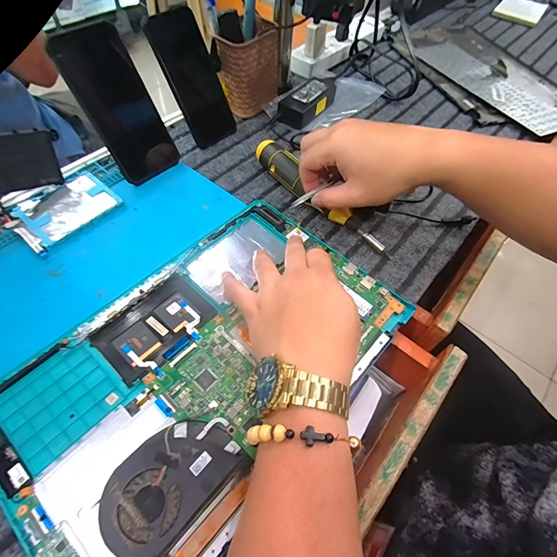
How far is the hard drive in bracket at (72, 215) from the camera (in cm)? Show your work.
Edge pixels: (20, 236), (104, 183)
True size parallel to the image plane ≈ 11.9 cm
Apparent size = √((104 - 20)² + (236 - 183)²) = 99 px
Focal length ≈ 330 px
Distance from the camera = focal length × true size / apparent size = 330 × 11.9 / 99 = 39.7 cm
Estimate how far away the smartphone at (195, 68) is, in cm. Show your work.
Edge pixels: (162, 12), (221, 140)
True size parallel to the image plane ≈ 19.3 cm
Apparent size = √((221 - 162)² + (140 - 12)²) = 141 px
Distance from the camera = focal length × true size / apparent size = 330 × 19.3 / 141 = 45.2 cm
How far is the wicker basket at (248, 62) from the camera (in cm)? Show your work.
Edge pixels: (256, 18), (256, 115)
True size parallel to the image plane ≈ 15.0 cm
Apparent size = 115 - 18 = 97 px
Distance from the camera = focal length × true size / apparent size = 330 × 15.0 / 97 = 51.0 cm
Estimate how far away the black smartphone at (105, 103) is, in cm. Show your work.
Edge pixels: (74, 26), (157, 175)
True size parallel to the image plane ≈ 20.3 cm
Apparent size = √((157 - 74)² + (175 - 26)²) = 171 px
Distance from the camera = focal length × true size / apparent size = 330 × 20.3 / 171 = 39.2 cm
